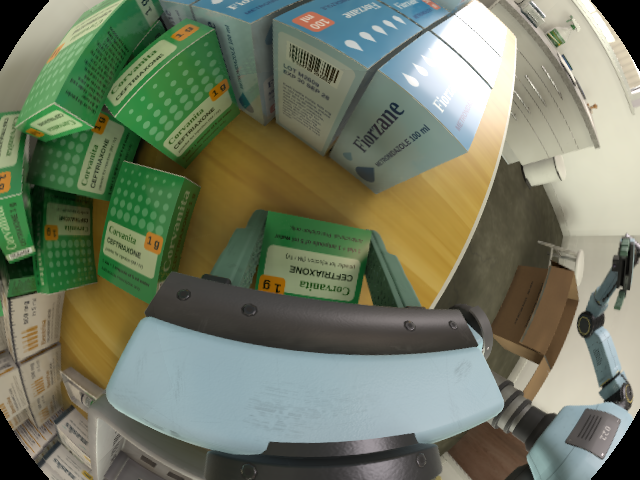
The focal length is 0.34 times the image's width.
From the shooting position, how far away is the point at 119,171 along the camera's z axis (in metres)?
0.113

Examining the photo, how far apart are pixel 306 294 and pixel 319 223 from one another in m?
0.045

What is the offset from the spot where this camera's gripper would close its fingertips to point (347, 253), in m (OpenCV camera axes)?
(0.020, 0.014, -0.017)

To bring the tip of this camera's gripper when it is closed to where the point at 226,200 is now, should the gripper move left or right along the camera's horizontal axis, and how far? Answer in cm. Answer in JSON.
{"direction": "left", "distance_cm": 7.0}

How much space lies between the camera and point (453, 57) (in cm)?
7.4

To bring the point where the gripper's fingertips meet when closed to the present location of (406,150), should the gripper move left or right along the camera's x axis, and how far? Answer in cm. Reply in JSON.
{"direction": "right", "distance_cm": 4.8}

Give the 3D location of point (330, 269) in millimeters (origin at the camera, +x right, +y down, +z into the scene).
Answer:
(7, 18, 134)

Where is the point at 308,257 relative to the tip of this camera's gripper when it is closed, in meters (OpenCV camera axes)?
(-0.004, 0.016, -0.021)

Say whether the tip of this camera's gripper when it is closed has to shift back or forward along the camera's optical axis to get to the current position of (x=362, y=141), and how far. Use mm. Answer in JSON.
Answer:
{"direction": "back", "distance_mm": 31}

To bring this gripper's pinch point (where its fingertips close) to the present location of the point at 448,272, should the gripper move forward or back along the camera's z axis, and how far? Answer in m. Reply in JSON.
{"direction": "forward", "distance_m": 0.037}

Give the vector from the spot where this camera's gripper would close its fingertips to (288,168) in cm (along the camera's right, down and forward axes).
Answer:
(-2.2, -5.1, 1.2)

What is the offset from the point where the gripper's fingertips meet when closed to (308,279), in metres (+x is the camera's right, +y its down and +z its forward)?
(-0.004, 0.030, -0.021)

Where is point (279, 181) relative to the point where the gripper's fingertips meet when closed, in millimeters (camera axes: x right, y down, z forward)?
(-29, -40, 12)

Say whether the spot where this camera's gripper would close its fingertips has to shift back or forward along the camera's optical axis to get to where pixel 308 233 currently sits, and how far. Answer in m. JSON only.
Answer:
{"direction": "back", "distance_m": 0.021}

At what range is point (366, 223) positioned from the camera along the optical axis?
0.575 ft

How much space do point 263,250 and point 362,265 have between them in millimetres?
63

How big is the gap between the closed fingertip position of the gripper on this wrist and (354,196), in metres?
0.048

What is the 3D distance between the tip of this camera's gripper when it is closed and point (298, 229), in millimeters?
24

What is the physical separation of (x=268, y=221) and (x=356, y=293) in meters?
0.072

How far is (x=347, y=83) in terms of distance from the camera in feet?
0.262
